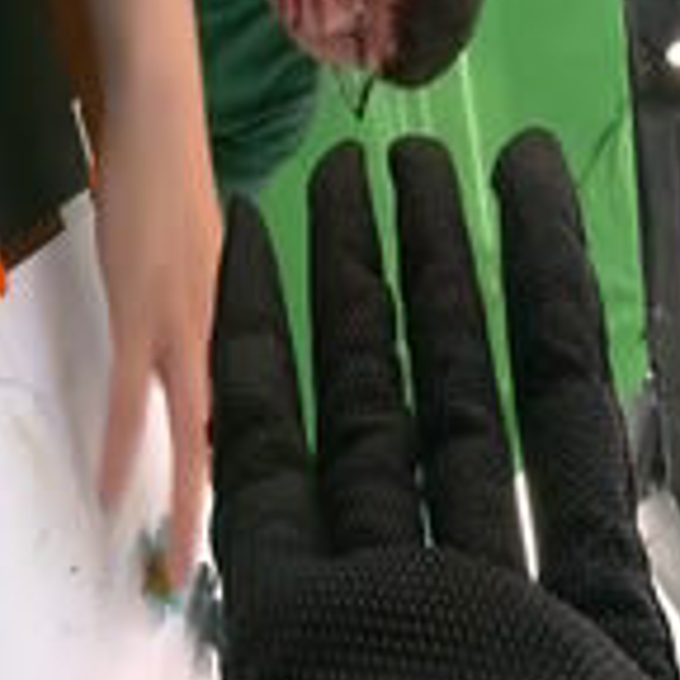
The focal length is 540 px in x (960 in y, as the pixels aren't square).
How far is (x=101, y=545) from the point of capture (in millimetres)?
297

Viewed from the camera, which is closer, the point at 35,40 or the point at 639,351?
the point at 35,40

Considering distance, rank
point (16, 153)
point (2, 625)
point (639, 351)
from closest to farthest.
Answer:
1. point (2, 625)
2. point (16, 153)
3. point (639, 351)

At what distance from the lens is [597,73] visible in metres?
1.226

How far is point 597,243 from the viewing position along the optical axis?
1.293 m

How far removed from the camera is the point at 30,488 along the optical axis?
0.829 feet

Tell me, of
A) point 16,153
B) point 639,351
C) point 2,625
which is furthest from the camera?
point 639,351

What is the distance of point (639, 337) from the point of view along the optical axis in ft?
4.374

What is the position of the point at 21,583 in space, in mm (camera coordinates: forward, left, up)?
(236, 128, -56)

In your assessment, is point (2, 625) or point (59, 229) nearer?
point (2, 625)

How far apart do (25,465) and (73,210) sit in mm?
111

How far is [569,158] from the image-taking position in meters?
1.254

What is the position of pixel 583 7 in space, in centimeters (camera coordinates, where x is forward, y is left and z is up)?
(120.9, -58.3, 45.1)

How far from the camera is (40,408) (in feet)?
0.890

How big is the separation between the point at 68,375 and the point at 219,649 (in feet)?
0.544

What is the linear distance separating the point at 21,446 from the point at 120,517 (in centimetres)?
7.6

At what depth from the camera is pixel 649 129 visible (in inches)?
85.24

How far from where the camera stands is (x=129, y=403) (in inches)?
11.86

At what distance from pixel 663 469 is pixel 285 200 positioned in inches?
117.76

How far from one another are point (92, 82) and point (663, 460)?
11.832ft

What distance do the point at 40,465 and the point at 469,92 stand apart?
3.688 feet

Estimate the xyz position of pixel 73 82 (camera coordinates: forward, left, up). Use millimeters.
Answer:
(365, 168, 93)
